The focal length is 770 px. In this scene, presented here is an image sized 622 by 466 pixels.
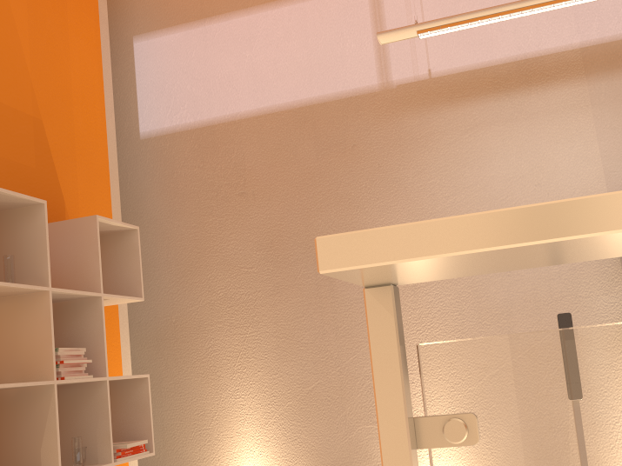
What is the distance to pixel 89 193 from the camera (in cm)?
447

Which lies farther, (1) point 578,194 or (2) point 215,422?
(2) point 215,422

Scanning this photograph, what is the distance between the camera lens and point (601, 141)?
14.0 ft

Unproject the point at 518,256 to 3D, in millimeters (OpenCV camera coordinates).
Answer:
(167, 19, 621)

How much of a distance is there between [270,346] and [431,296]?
3.39ft

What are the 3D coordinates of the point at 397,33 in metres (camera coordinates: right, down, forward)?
(0.45, -1.03, 4.02)

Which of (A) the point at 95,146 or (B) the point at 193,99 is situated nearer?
(A) the point at 95,146

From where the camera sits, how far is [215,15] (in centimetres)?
515

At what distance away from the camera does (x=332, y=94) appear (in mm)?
4806

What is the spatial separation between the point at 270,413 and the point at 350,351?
2.06 ft

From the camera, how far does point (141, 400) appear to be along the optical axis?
398cm

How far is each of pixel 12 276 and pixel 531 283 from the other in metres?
2.68

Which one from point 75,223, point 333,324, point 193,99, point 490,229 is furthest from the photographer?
point 193,99

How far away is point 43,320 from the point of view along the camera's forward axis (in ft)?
10.9

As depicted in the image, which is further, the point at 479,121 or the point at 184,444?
the point at 184,444

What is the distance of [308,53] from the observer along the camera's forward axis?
16.1 ft

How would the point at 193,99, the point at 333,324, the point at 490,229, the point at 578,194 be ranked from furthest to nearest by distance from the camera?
the point at 193,99
the point at 333,324
the point at 578,194
the point at 490,229

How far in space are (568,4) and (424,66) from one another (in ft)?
3.30

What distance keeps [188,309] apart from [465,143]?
2.00 metres

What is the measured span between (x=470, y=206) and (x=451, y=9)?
1198 millimetres

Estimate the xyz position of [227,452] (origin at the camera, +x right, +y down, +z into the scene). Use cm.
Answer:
(-51, 135, 470)

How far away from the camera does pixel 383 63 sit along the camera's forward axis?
15.5 ft

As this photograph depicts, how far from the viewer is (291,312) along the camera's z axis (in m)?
4.69
